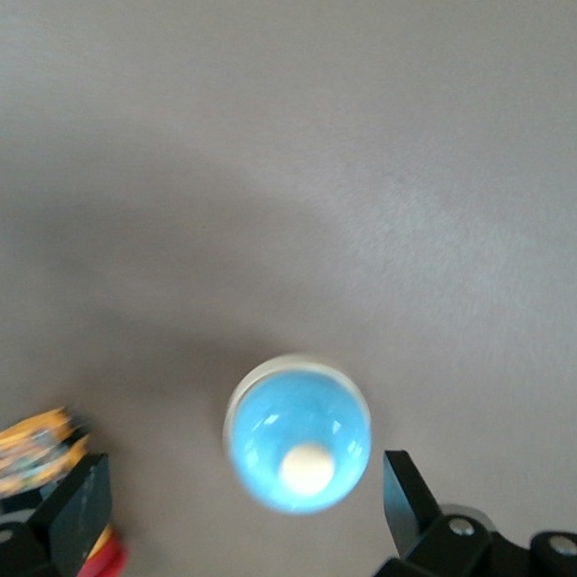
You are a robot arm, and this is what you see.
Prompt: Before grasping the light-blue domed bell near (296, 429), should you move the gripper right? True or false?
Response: true

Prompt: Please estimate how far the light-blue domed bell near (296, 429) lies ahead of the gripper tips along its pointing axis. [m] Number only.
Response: 0.016

